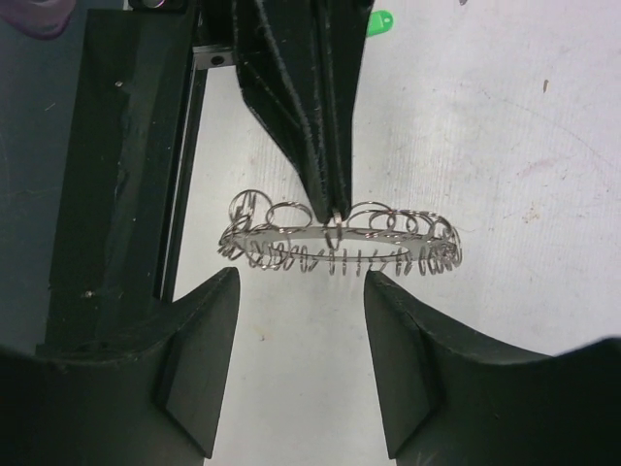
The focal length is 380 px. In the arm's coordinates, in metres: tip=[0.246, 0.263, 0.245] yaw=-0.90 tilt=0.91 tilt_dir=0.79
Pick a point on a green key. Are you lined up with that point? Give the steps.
Green key: pixel (380, 21)
Where the gripper would land, going straight down: (339, 257)
Gap right in the picture ≈ 0.042 m
Gap up in the picture ≈ 0.241 m
Picture right, in the arm's axes = (cos(yaw), sin(yaw)) = (cos(-0.90), sin(-0.90)) = (0.622, -0.783)
Picture up, in the arm's axes = (-sin(yaw), cos(yaw)) = (0.783, 0.622)
Move = gap right · picture right + gap up · picture up = 0.042 · (0.622, -0.783) + 0.241 · (0.783, 0.622) = (0.215, 0.117) m
New position = tip + move = (0.246, 0.263) + (0.215, 0.117) = (0.461, 0.380) m
Length of the move = √(0.215² + 0.117²) = 0.245 m
Lined up (within 0.02 m)? 0.245 ≥ 0.02, so no
